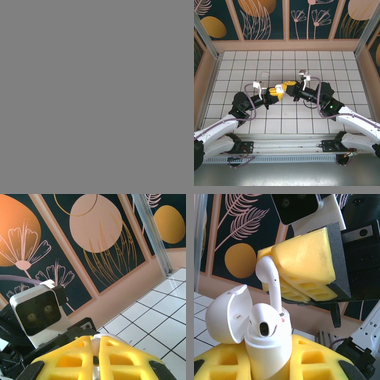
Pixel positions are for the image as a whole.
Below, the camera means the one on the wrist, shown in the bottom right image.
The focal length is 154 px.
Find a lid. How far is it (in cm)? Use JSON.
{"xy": [225, 314], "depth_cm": 6.3}
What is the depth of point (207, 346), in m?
0.48
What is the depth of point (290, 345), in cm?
6.6
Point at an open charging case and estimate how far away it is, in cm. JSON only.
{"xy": [268, 349], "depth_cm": 5.9}
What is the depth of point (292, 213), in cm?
15.5
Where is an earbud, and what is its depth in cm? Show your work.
Location: (269, 277)
Edge pixels: (260, 259), (281, 303)
Span in the image = sqrt((281 - 260)^2 + (303 - 259)^2) = 49 px
Real span: about 2.7 cm
Distance from the camera = focal length * real span / span in the image = 154 * 2.7 / 49 = 8.5 cm
